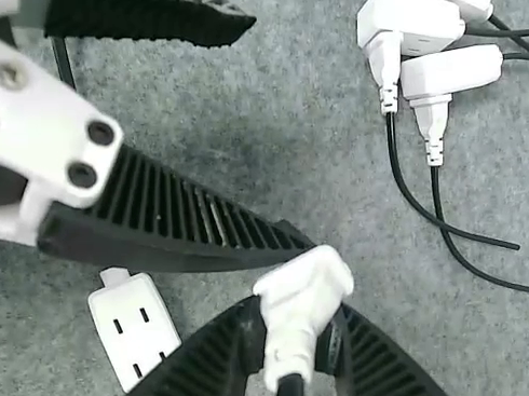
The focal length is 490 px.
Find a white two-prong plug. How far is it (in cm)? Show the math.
Pixel: (298, 295)
Endpoints: (299, 256), (313, 370)
Size in pixels = sqrt((313 - 299)^2 + (370 - 256)^2) = 115 px
True size ≈ 2.8 cm
Distance = focal length * true size / size in pixels = 490 * 2.8 / 115 = 11.9 cm
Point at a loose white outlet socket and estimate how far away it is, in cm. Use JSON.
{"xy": [133, 329], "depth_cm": 22.9}
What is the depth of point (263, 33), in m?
0.270
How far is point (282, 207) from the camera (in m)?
0.270
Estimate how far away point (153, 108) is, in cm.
25.1
